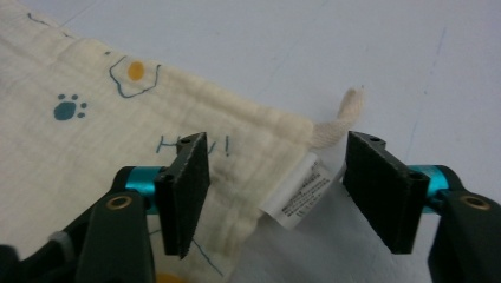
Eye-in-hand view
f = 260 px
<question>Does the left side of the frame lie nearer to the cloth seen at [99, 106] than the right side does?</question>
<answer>yes</answer>
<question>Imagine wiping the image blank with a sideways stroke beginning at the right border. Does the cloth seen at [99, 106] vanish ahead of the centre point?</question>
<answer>no</answer>
